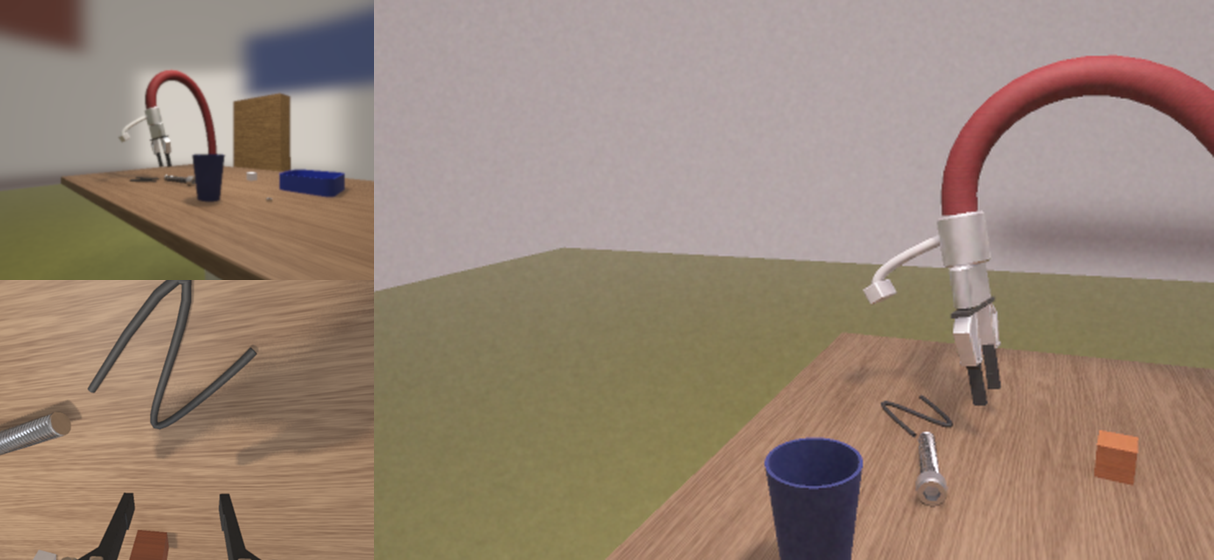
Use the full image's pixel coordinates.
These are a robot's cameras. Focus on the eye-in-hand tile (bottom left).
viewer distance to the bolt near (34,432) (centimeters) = 16.7
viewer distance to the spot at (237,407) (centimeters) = 16.6
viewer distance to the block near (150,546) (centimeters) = 26.4
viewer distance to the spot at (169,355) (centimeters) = 14.2
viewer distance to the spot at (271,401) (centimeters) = 16.0
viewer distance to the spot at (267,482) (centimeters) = 20.9
